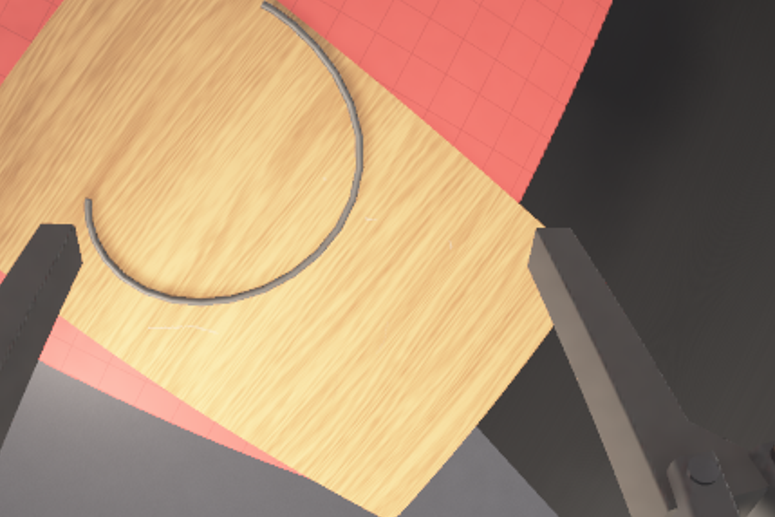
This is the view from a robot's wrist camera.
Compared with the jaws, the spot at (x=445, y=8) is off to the right.
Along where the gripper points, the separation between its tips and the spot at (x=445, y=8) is 33.4 centimetres.
